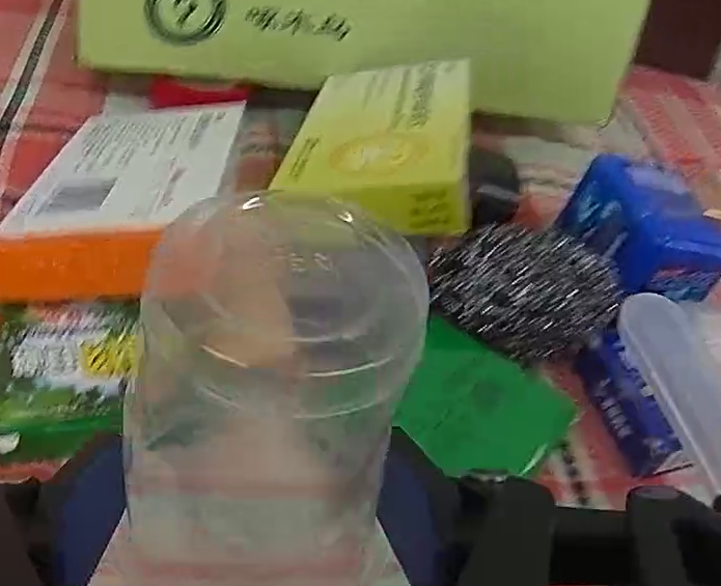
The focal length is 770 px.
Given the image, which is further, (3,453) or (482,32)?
(482,32)

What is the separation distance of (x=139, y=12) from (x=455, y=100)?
13.9 centimetres

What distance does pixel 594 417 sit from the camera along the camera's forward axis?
0.271m

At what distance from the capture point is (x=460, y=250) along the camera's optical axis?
0.855ft

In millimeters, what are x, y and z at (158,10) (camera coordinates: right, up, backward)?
(-85, 121, -307)

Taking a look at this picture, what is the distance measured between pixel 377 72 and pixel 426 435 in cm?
18.2

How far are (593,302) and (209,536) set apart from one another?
0.186m

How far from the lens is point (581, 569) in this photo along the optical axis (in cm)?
9.4

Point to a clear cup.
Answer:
(276, 386)

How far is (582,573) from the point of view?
94 millimetres

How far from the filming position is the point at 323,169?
26.7 cm

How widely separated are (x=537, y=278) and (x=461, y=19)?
145mm

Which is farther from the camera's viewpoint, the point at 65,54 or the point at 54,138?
the point at 65,54

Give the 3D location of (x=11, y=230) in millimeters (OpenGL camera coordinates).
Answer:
(-100, 17, -205)

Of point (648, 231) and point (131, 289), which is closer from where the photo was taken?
point (131, 289)

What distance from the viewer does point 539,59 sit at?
0.364 meters

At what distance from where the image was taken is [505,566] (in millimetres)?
83

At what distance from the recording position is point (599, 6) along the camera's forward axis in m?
0.351
